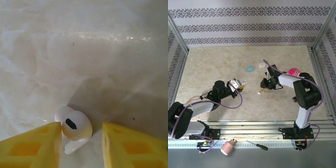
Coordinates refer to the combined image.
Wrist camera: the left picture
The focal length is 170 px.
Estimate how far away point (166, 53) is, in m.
0.071
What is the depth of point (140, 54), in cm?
7.6
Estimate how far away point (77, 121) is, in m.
0.093
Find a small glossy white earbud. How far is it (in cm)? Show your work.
Pixel: (74, 126)
Opposite edges: (68, 107), (80, 146)
Size in the image = √((80 − 68)² + (146 − 107)²) = 41 px
True size ≈ 2.4 cm
Depth = focal length × true size ÷ size in the image = 170 × 2.4 ÷ 41 = 10.0 cm
